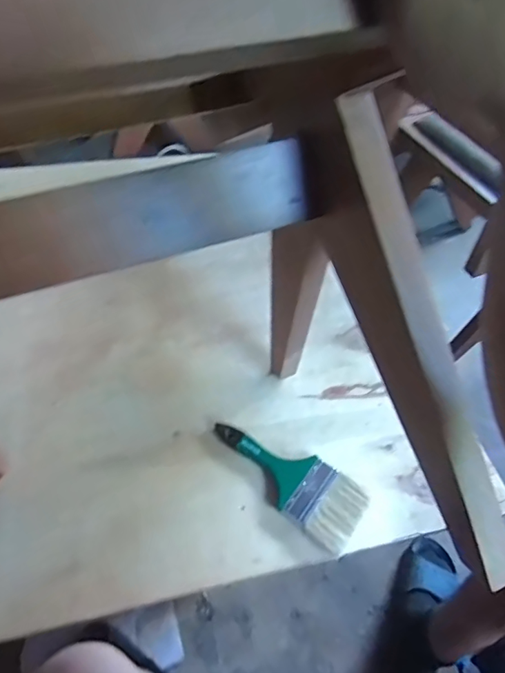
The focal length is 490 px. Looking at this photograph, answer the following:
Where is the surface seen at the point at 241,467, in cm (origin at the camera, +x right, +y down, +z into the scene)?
(-1.7, 19.0, 71.1)

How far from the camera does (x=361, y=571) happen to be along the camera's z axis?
99.7 centimetres

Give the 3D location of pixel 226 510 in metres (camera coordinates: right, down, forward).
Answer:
(-0.036, 0.241, 0.677)

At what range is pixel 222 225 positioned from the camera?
44.6 cm

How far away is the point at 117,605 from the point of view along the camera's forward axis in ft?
1.947

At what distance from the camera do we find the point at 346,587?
97.8 cm

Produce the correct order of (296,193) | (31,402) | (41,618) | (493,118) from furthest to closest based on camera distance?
(31,402)
(41,618)
(296,193)
(493,118)

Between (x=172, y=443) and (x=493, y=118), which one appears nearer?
(x=493, y=118)

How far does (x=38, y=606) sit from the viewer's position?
1.942 ft

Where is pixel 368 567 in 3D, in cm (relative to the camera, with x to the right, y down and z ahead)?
(23.7, 47.2, 100.0)

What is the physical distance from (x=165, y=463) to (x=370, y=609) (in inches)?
21.50

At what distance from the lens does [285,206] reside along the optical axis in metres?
0.469

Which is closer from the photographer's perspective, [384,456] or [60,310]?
[384,456]

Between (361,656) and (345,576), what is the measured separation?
14.5 centimetres

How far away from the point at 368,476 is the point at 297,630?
408 mm

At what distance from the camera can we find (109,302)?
934mm

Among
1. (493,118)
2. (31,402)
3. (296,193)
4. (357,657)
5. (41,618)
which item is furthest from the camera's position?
(357,657)

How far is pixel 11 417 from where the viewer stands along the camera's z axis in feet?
2.551

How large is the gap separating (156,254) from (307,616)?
0.803 m

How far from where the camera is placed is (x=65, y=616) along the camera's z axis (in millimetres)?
589

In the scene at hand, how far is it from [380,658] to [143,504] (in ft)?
1.763

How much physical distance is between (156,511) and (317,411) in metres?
0.282

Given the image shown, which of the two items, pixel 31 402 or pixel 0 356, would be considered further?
pixel 0 356
